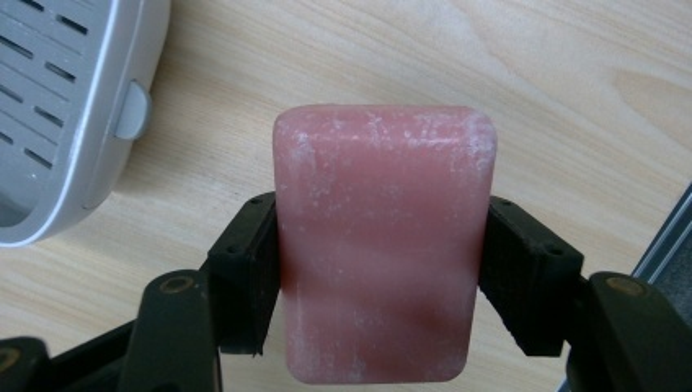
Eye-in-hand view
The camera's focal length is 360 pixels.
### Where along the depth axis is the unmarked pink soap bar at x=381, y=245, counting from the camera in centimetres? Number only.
8.4

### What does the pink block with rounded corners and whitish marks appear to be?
It appears to be a bar of soap.

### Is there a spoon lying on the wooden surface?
No, there isn't.

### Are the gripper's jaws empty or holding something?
The gripper's jaws are closed around an object, holding it between them.

